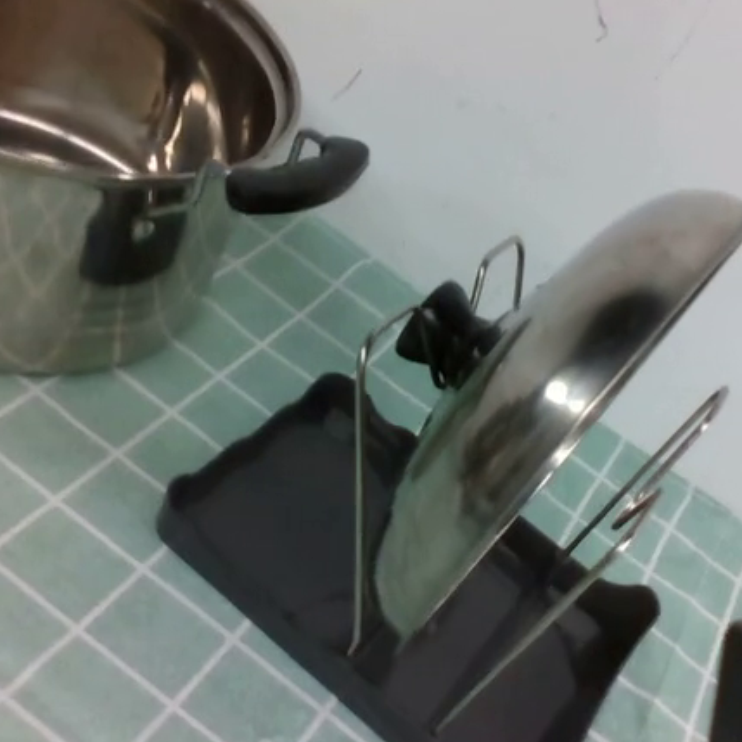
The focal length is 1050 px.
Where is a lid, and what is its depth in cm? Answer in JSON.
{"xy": [578, 338], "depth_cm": 31.9}
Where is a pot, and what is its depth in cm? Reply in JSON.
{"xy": [51, 144], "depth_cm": 58.3}
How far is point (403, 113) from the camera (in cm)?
60.0
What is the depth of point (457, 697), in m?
0.459
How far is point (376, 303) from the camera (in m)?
0.618
